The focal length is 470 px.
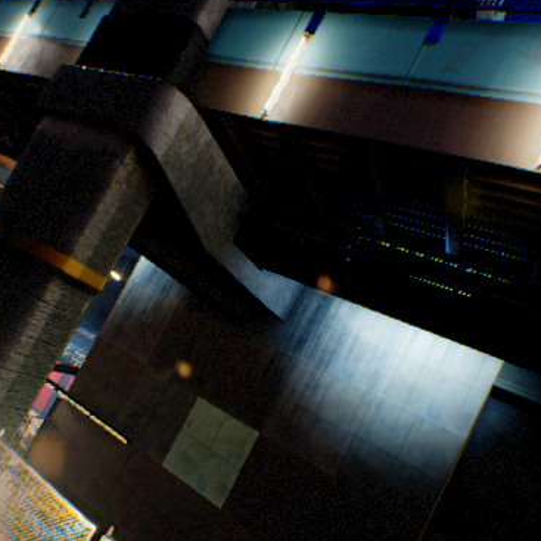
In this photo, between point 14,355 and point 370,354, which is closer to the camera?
point 14,355

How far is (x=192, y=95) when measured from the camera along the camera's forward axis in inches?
437

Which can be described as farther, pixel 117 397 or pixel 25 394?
pixel 117 397

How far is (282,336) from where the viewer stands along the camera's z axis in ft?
57.7

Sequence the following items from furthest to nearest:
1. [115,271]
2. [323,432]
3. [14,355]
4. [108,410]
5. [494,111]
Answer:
[115,271], [108,410], [323,432], [14,355], [494,111]

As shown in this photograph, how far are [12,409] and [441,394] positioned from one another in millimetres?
12176

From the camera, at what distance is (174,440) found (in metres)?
17.4

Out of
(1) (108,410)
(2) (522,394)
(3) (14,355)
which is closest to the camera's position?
(3) (14,355)

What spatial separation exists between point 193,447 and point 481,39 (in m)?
14.9

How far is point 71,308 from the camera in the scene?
404 inches

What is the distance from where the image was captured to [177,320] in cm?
1962

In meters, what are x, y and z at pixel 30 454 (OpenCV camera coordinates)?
(-11.27, 8.67, 20.48)

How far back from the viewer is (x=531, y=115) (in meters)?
7.91

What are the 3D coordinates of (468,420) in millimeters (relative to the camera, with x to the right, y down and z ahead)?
(5979, 4664, 14214)

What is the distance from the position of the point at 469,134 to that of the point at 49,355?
928cm

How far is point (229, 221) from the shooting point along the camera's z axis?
42.8 feet

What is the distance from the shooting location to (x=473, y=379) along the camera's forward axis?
14665mm

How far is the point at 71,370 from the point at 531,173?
20723mm

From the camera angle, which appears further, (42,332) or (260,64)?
(260,64)

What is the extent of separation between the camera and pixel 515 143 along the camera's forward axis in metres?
7.81

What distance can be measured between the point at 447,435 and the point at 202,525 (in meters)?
8.92

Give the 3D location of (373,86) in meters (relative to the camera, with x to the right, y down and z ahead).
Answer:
(1.84, -3.26, 9.29)

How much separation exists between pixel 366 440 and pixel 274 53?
1137cm
